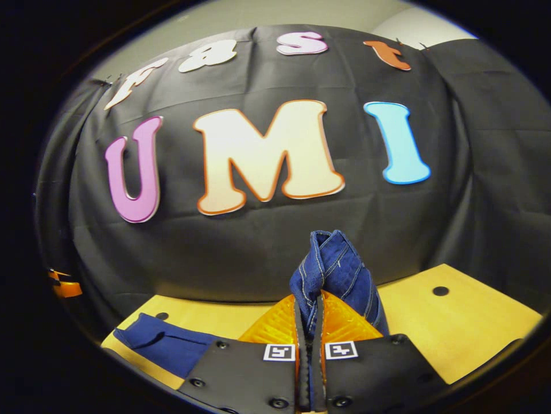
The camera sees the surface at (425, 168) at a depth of 0.40 meters.
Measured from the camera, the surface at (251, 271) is 0.51 meters away.
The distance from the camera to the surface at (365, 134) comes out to 0.41 meters.
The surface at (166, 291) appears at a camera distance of 0.55 meters.
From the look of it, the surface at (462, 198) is 0.41 meters from the camera.
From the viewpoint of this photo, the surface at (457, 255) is 0.43 meters away.
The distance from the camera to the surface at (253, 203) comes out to 0.47 meters.
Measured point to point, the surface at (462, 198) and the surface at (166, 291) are 1.20 meters apart.
